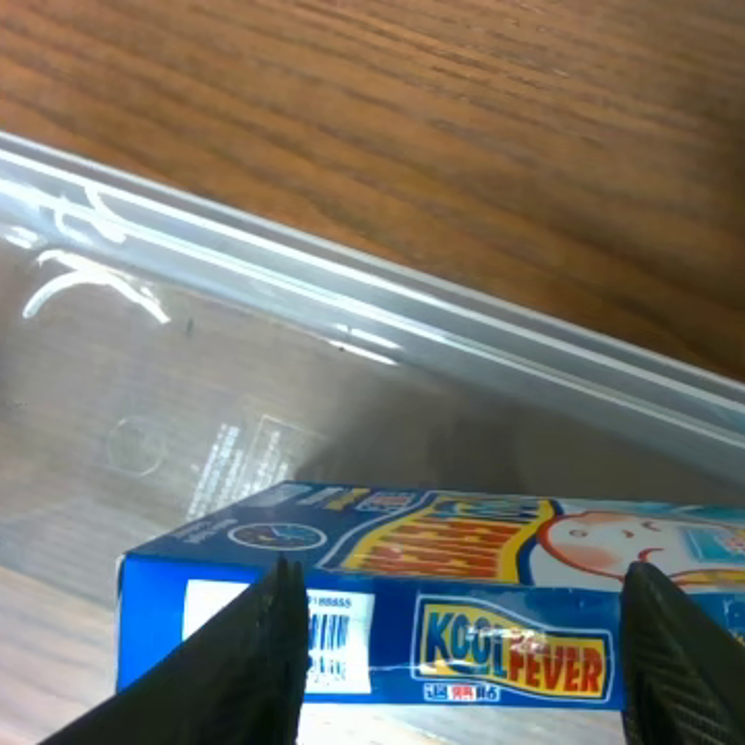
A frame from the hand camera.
Query: How much approach distance remains between the fingertips and the container at 104,354? Tell me briefly.
Result: The container at 104,354 is 14.2 cm ahead.
Query: Looking at the gripper, is the container at 104,354 off to its left or its right? Tell me briefly.
Result: I'm going with left.
